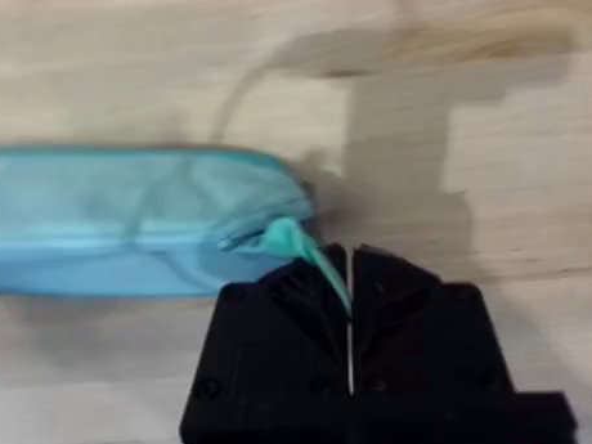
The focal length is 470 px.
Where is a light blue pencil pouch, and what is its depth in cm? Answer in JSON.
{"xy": [62, 219], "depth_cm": 22.2}
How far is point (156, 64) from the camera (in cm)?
27.2
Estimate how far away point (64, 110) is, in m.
0.28
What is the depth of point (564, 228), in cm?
29.4
